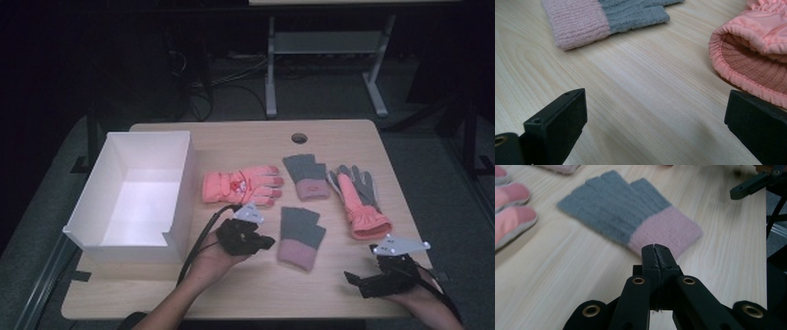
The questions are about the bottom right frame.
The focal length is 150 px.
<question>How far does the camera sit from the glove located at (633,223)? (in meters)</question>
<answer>0.183 meters</answer>
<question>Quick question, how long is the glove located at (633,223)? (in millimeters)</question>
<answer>163 millimeters</answer>
